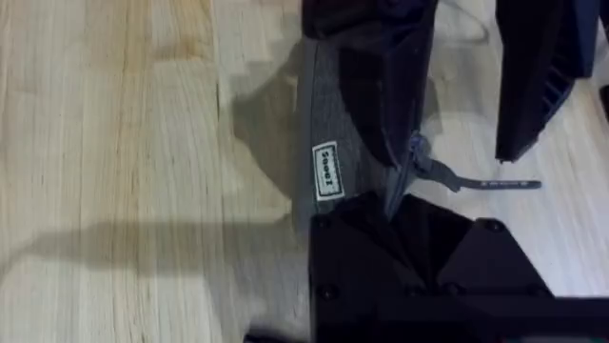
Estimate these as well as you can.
The depth of the small white label located at [328, 182] is 20.7 centimetres.
In real life, the small white label located at [328, 182] is about 3.4 centimetres long.
